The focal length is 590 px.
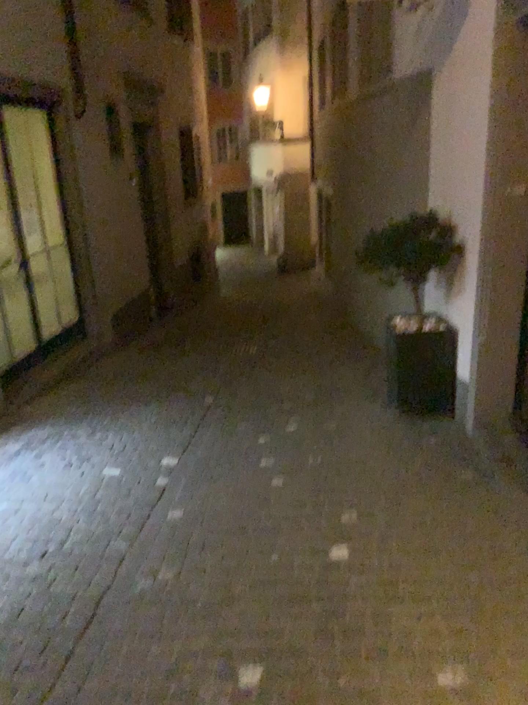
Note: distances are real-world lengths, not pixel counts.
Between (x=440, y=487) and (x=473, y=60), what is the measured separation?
2.58 meters

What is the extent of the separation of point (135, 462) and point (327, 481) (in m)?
1.28

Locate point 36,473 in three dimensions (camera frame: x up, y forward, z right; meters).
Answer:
(-0.81, 3.69, -1.43)

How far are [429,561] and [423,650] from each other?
63cm

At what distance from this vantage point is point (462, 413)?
3848 mm

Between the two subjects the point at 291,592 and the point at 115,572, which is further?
the point at 115,572

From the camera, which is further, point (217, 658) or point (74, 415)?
point (74, 415)

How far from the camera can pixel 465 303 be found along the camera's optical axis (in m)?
3.69

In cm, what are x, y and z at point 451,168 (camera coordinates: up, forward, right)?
(123, 406, 131)

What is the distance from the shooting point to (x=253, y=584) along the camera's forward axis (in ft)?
8.46

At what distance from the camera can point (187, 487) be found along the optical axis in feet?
12.0

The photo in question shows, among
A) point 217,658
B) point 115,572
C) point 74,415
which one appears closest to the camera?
point 217,658

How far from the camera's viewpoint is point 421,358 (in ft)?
14.1

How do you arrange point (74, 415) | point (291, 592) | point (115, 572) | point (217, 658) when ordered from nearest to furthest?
1. point (217, 658)
2. point (291, 592)
3. point (115, 572)
4. point (74, 415)

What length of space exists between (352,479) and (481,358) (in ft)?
3.61

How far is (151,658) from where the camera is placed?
2.17 m

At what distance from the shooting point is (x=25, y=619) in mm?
2406

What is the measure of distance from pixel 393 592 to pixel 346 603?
8.7 inches

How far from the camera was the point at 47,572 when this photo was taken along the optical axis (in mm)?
2736

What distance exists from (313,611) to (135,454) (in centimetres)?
197

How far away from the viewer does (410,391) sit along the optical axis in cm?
436

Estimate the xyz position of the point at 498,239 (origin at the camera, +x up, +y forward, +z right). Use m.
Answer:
(0.61, 3.42, 1.37)
